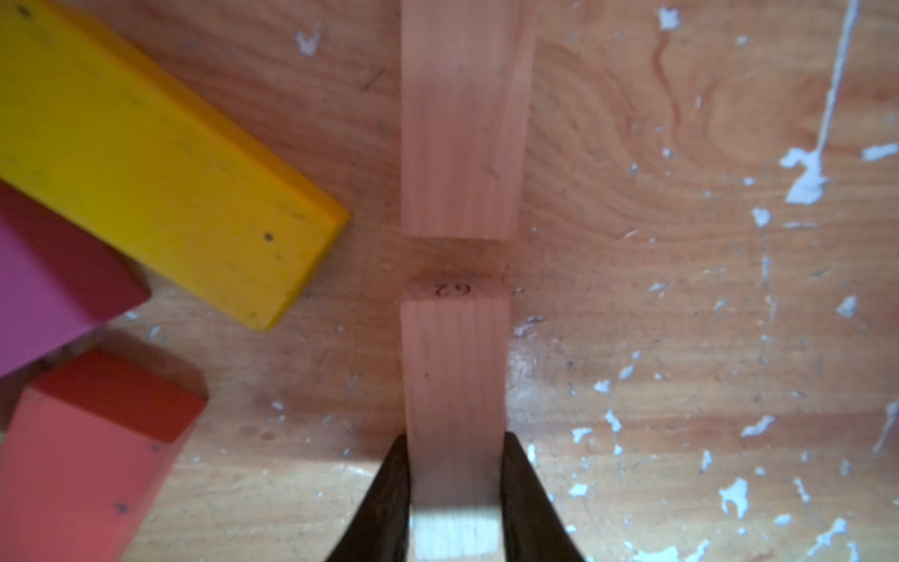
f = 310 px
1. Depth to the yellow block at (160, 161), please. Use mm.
58 mm
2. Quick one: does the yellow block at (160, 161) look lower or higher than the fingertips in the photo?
higher
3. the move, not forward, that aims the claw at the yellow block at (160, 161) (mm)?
54 mm to the left and 79 mm up
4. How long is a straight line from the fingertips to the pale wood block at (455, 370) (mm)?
37 mm
